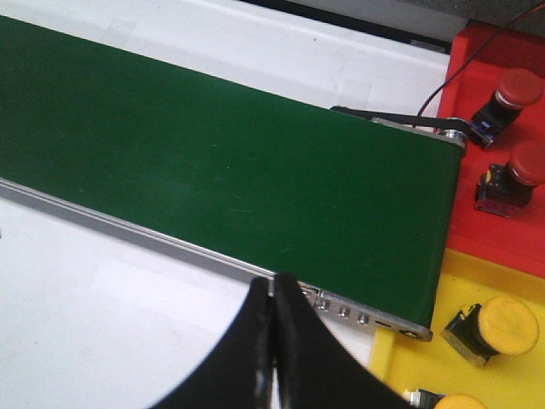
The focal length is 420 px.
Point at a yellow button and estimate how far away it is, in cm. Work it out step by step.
Pixel: (507, 324)
Edges: (489, 344), (527, 306)
Apparent span = √((527 - 489)² + (344 - 306)²) = 54 px
True span ≈ 3.7 cm
Distance from the camera = focal length × true span / apparent span = 420 × 3.7 / 54 = 28.8 cm
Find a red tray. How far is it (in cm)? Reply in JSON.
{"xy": [507, 242], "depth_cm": 37.4}
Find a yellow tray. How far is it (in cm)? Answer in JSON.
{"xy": [509, 383], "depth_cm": 33.1}
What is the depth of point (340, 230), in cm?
31.0
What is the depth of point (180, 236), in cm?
30.8
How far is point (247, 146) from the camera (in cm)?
34.0
